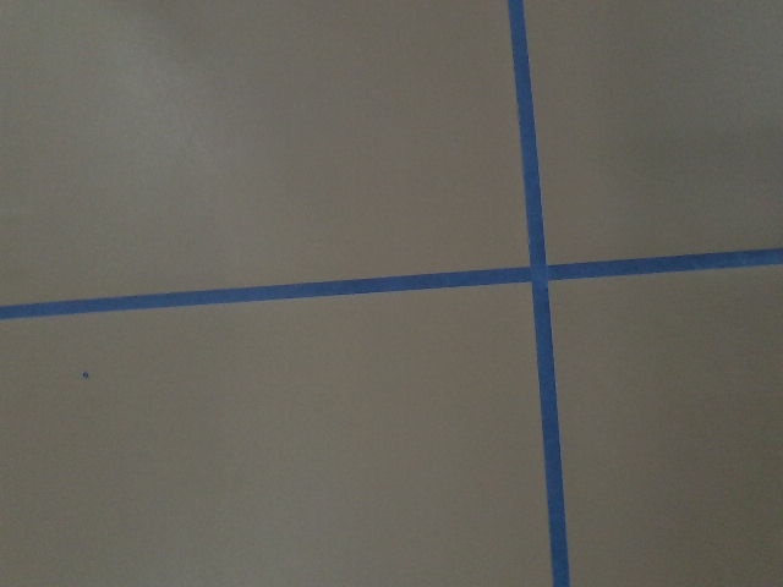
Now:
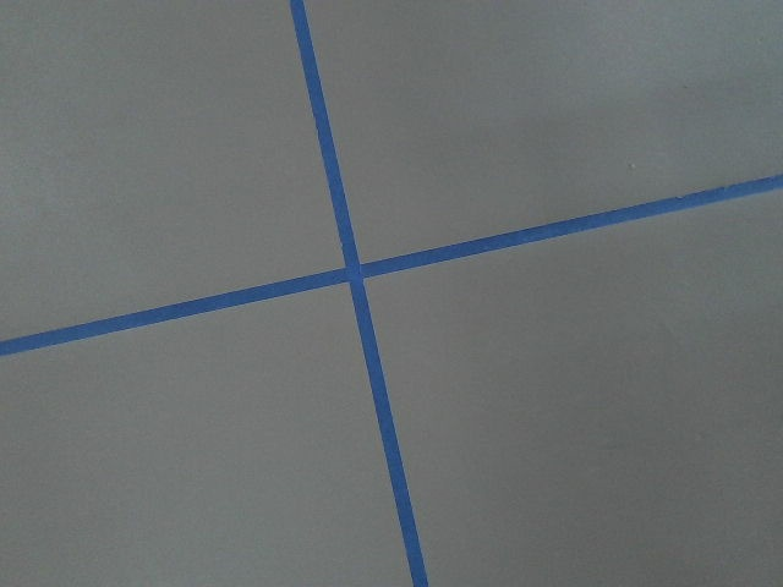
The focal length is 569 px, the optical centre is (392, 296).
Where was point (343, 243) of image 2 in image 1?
[531, 240]
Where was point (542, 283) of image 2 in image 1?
[757, 314]
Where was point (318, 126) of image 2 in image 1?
[521, 112]
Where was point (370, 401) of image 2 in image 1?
[537, 414]
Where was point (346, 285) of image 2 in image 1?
[528, 285]
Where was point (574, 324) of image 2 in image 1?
out of view
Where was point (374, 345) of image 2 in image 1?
[551, 354]
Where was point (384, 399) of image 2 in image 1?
[554, 414]
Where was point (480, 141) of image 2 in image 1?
[703, 145]
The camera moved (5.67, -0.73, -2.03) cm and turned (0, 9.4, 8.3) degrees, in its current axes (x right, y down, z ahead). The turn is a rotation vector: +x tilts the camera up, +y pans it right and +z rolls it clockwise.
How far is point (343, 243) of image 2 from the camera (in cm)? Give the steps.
Same point in image 1: (531, 240)
Lens distortion: small
Without the rotation = (531, 240) rotated by (0, -9.4, -8.3) degrees = (426, 229)
Disparity in x = 426 - 343 = 83 px
Pixels from centre = 426 - 392 = 34 px
Depth = (focal length × move right - pixels from centre × move ahead) / disparity = (569 × 5.67 - 34 × (-2.03)) / 83 = (3226.23 - (-69.02)) / 83 = 3295.25 / 83 = 39.7 cm
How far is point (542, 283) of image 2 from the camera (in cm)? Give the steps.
Same point in image 1: (757, 314)
Lens distortion: small
Without the rotation = (757, 314) rotated by (0, -9.4, -8.3) degrees = (636, 270)
Disparity in x = 636 - 542 = 94 px
Pixels from centre = 636 - 392 = 244 px
Depth = (focal length × move right - pixels from centre × move ahead) / disparity = (569 × 5.67 - 244 × (-2.03)) / 94 = (3226.23 - (-495.32)) / 94 = 3721.55 / 94 = 39.6 cm
